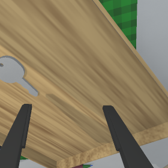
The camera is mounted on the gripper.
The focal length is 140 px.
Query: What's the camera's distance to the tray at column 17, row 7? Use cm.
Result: Somewhere near 8.3 cm.
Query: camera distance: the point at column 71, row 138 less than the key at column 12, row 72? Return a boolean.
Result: False
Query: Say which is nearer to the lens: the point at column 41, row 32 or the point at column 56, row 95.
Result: The point at column 41, row 32 is closest.
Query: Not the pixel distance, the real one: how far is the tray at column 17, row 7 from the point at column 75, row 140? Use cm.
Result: It's about 18.7 cm.
